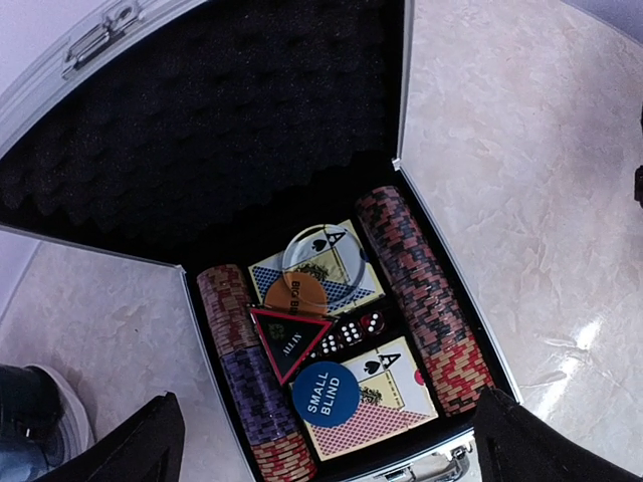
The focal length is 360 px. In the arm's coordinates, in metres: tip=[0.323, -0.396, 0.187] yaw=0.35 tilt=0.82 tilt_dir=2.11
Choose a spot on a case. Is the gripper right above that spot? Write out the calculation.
Case: pixel (184, 133)
Spot straight below the gripper: (369, 386)
Offset right in the picture ≈ -0.066 m
Offset up in the picture ≈ 0.116 m
Picture right, in the arm's axes = (cos(yaw), sin(yaw)) = (cos(0.35), sin(0.35)) = (0.939, 0.343)
Picture up, in the arm's axes = (-sin(yaw), cos(yaw)) = (-0.343, 0.939)
Move = offset right * picture right + offset up * picture up = -0.066 * (0.939, 0.343) + 0.116 * (-0.343, 0.939) = (-0.102, 0.086) m
Target = tip + move = (0.323, -0.396) + (-0.102, 0.086) = (0.221, -0.310) m
Distance to move = sqrt((-0.102)^2 + 0.086^2) = 0.133 m
Lined up (within 0.02 m)? 0.133 >= 0.02, so no
